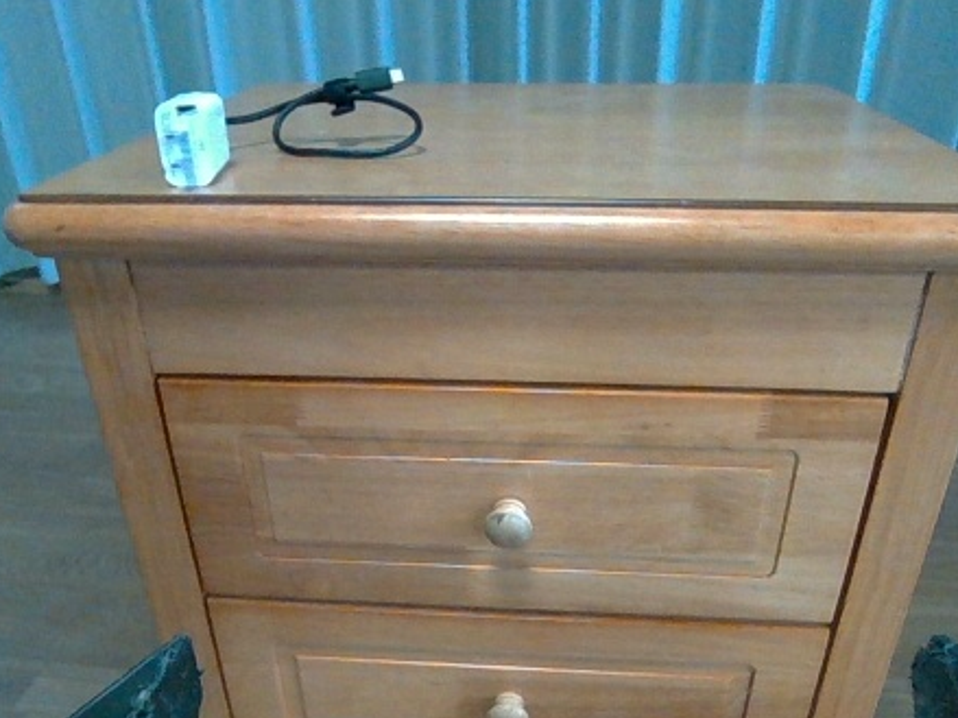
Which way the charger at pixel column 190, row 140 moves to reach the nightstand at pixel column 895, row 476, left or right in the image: right.
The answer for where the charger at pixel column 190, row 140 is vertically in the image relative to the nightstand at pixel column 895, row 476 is up.
